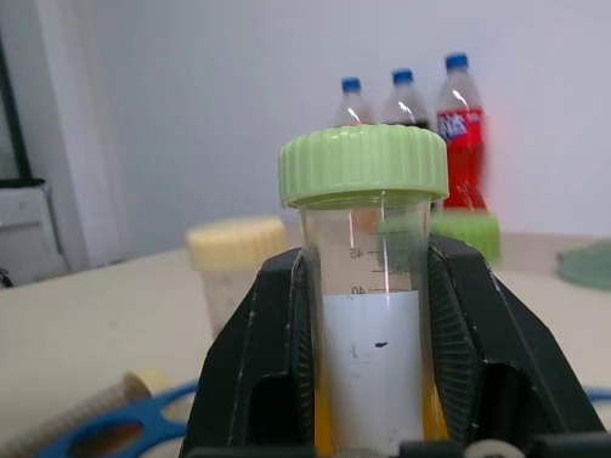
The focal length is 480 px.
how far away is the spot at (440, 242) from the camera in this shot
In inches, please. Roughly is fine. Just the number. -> 4
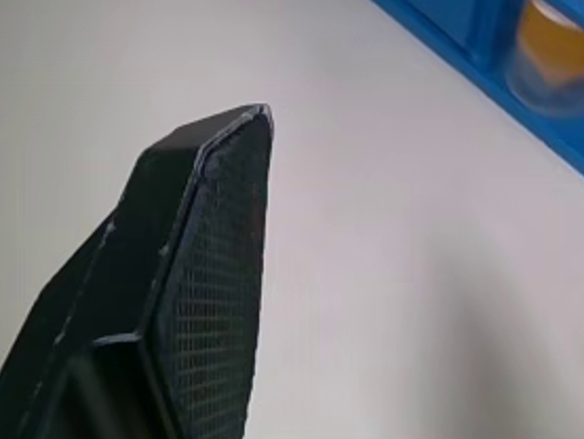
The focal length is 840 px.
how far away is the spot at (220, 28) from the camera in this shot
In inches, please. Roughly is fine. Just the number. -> 10
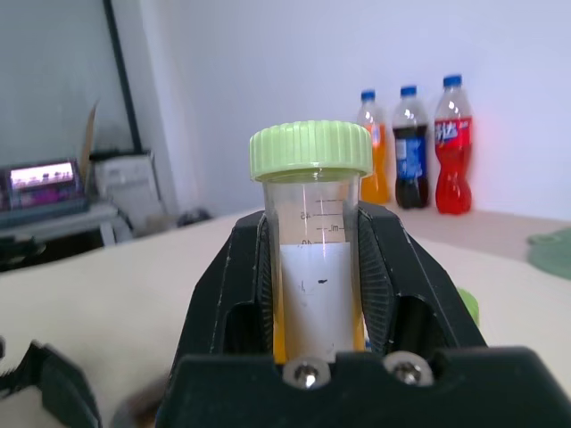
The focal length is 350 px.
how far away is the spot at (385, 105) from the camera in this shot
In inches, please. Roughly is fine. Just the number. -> 30
